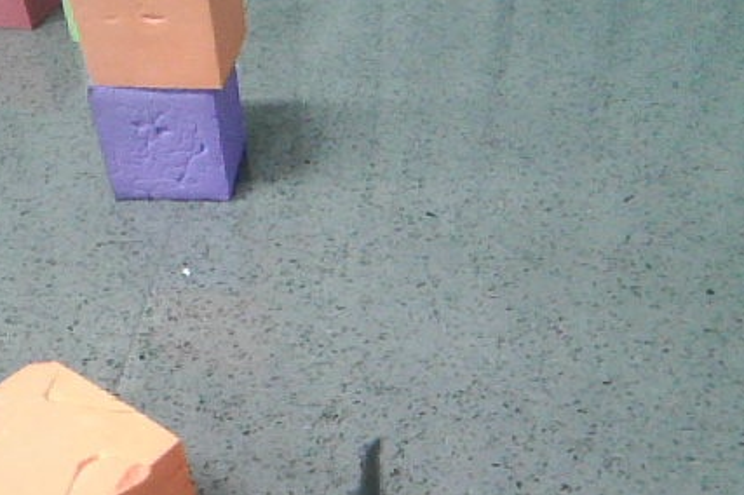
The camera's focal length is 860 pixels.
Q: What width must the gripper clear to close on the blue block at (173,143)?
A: The width of the blue block at (173,143) is 7.1 cm.
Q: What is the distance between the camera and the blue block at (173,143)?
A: The depth of the blue block at (173,143) is 40.5 cm.
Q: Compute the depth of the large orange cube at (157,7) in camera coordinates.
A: From where the picture was taken, the large orange cube at (157,7) is about 35.9 cm away.
